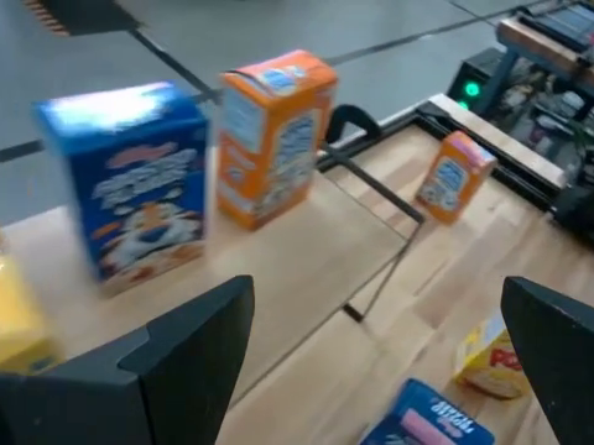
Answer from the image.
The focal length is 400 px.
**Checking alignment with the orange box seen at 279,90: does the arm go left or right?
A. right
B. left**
B.

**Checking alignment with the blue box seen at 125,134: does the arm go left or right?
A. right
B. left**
B.

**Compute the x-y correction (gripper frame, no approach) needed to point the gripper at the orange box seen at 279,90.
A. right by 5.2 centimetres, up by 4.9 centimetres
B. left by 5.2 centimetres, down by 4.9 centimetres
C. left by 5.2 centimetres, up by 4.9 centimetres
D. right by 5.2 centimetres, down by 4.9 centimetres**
C.

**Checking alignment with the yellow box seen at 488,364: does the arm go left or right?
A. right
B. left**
A.

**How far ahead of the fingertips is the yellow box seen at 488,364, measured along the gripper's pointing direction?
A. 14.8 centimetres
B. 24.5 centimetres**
B.

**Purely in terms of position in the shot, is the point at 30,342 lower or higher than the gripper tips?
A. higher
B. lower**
B.

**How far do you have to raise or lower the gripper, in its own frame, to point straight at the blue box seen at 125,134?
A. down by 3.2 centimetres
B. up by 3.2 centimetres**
B.

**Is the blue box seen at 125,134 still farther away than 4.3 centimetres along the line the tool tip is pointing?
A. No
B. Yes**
B.

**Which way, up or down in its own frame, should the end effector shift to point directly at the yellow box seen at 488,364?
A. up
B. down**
B.

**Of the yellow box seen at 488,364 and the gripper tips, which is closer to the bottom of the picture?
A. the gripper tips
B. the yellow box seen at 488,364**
B.

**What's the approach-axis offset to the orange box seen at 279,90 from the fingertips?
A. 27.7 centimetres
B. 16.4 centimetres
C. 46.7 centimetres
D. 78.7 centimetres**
B.

